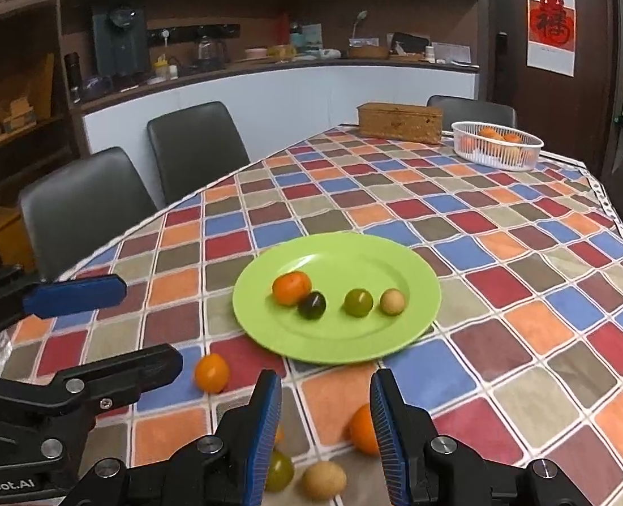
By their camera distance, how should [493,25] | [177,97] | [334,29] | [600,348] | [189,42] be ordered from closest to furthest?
[600,348], [177,97], [189,42], [493,25], [334,29]

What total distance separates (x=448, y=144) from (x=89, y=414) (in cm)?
106.7

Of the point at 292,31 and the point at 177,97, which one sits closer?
the point at 177,97

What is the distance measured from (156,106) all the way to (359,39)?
5.142 feet

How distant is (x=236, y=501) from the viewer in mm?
58

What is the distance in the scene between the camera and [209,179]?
1204 mm

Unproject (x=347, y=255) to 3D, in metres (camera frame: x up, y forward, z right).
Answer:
(-0.003, 0.435, 0.044)

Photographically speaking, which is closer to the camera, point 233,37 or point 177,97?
point 177,97

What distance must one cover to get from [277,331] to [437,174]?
0.562 metres

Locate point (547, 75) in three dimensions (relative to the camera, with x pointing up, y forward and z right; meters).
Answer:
(1.207, 1.676, 1.505)

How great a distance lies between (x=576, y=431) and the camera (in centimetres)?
20.0

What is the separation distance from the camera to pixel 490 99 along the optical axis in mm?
1894

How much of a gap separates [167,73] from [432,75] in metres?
1.398

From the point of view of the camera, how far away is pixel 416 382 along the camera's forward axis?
272 millimetres

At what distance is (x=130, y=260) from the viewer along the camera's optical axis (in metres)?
0.491

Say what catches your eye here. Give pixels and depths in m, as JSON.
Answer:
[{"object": "tan fruit", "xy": [323, 480], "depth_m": 0.187}]

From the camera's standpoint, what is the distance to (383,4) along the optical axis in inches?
71.72

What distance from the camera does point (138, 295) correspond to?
411 millimetres
